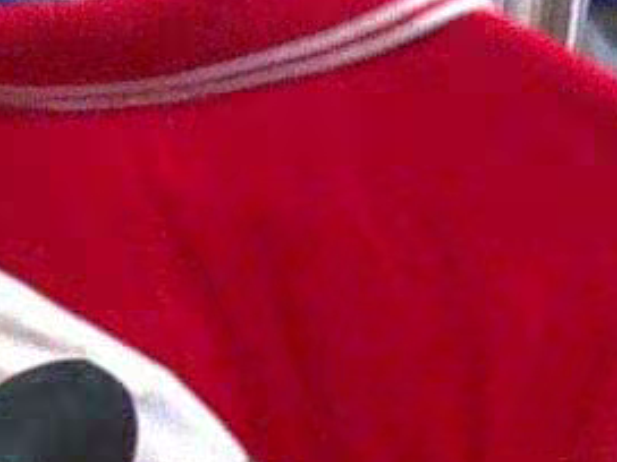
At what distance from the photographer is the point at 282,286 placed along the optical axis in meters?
0.253

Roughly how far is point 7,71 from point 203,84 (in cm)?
5.4

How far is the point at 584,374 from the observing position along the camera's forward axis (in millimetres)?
230

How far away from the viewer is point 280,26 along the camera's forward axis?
22.5 cm

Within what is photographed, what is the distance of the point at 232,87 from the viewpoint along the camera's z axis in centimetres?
23.7

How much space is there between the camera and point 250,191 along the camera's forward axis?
247 millimetres

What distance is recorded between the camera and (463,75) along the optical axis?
22.1 cm

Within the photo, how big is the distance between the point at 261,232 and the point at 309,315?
0.087ft

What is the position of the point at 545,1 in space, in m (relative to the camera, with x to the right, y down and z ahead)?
(0.088, -0.084, 0.349)

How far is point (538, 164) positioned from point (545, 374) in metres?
0.055

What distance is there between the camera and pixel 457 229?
0.766ft

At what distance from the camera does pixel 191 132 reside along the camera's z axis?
0.247m

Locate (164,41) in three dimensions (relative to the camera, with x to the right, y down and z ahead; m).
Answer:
(-0.034, -0.045, 0.232)

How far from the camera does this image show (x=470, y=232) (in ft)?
0.762

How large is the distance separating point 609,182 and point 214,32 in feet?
0.328

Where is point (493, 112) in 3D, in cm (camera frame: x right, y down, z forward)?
(4.4, -2.8, 22.2)
